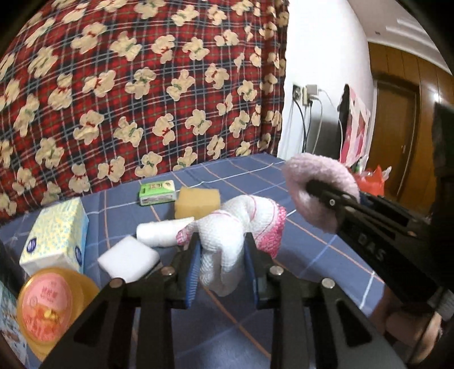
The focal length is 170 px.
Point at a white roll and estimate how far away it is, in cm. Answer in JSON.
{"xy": [162, 233], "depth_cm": 20.7}
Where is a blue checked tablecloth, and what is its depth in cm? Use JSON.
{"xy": [321, 255], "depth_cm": 20.6}
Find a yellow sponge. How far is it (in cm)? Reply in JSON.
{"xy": [197, 200], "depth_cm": 24.8}
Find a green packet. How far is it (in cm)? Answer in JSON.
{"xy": [157, 193], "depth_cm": 29.8}
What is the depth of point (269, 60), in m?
0.443
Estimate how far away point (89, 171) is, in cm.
31.5
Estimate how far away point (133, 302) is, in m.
0.063
